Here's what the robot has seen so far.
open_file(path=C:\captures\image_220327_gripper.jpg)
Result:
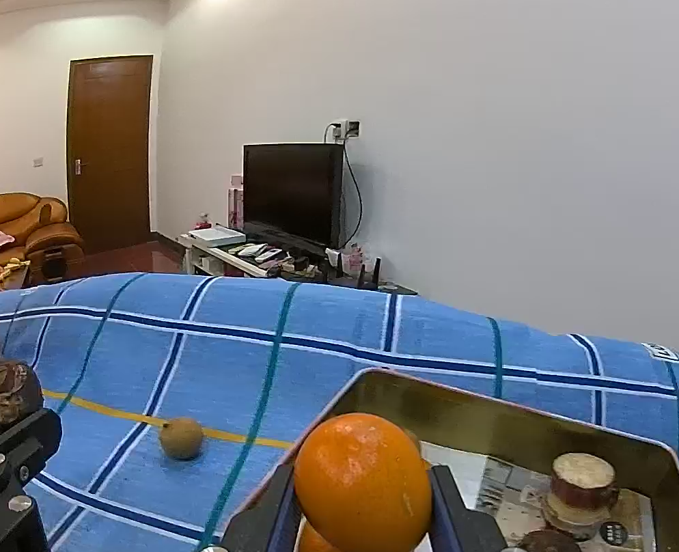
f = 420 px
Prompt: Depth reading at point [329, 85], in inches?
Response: 74.3

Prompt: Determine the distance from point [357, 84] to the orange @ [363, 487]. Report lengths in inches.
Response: 74.7

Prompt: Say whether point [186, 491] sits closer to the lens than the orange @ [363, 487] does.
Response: no

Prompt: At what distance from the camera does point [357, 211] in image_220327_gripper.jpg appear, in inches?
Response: 71.8

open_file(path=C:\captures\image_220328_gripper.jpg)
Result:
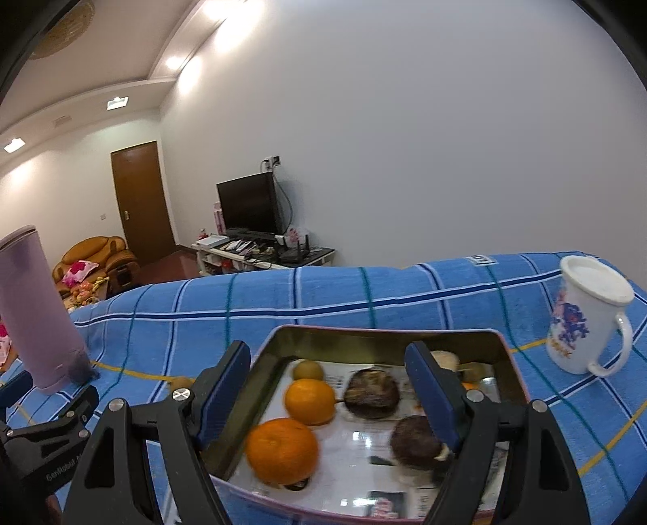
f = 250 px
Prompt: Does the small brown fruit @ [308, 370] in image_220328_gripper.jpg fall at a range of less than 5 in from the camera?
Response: no

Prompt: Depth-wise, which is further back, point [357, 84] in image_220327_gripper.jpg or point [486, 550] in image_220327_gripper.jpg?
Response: point [357, 84] in image_220327_gripper.jpg

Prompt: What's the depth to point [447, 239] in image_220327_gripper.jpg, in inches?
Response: 58.8

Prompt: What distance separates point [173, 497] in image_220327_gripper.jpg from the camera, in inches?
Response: 7.5

